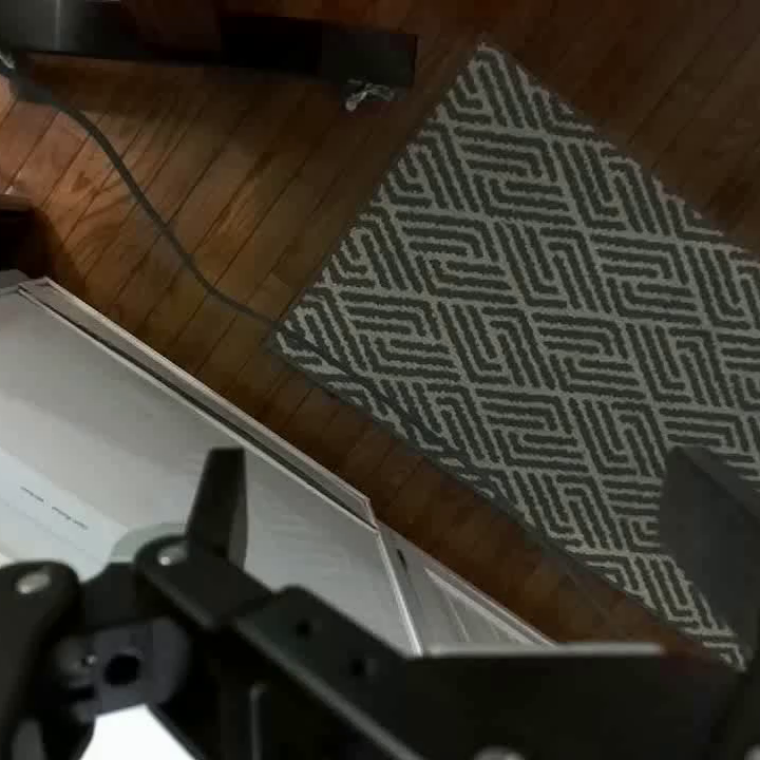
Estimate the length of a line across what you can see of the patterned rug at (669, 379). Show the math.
Real size ≈ 61.4 cm
Opposite edges: (550, 541), (757, 261)
Apparent size = √((757 - 550)² + (541 - 261)²) = 348 px
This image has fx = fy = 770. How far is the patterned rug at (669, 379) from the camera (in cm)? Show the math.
Distance = focal length × real size / apparent size = 770 × 61.4 / 348 = 135.9 cm
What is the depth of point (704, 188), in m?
1.321
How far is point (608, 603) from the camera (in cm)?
147.8
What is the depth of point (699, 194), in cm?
132.4
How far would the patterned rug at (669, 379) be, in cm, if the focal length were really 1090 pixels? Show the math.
Distance = focal length × real size / apparent size = 1090 × 61.4 / 348 = 192.3 cm
